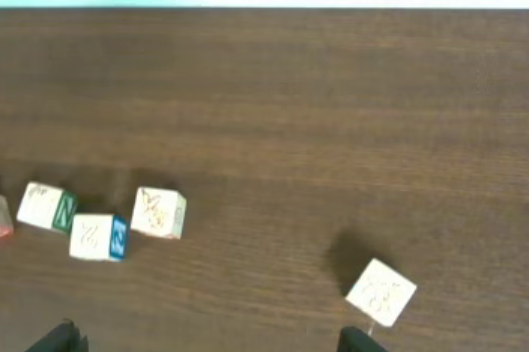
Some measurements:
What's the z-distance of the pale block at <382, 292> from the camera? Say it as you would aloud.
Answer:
twelve inches
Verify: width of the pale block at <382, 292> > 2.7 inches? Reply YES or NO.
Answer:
NO
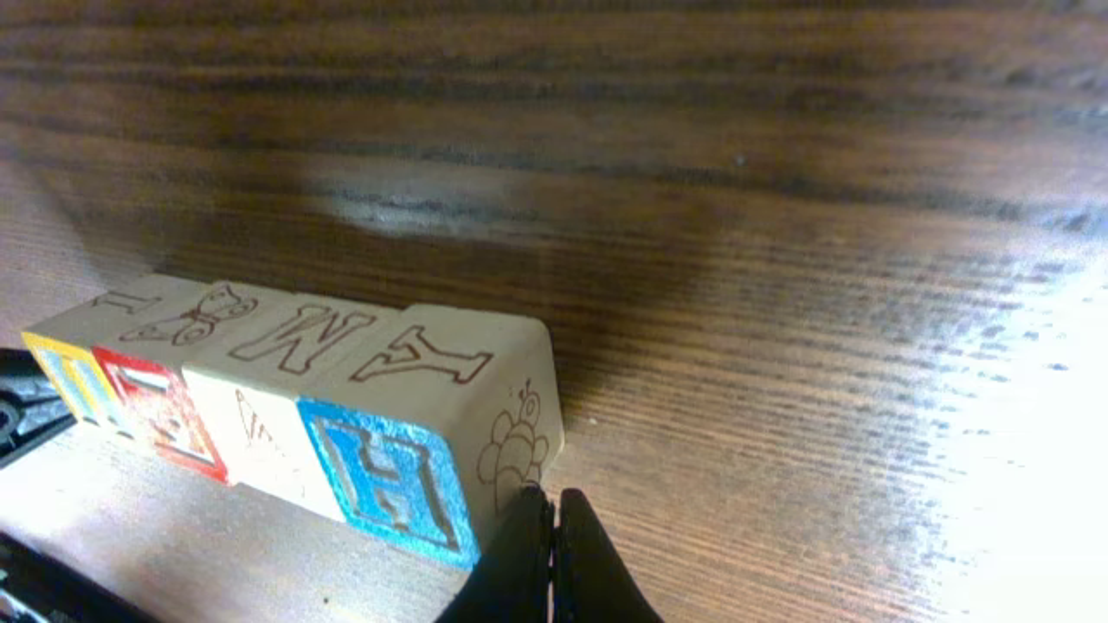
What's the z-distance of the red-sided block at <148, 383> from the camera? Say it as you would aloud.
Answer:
four inches
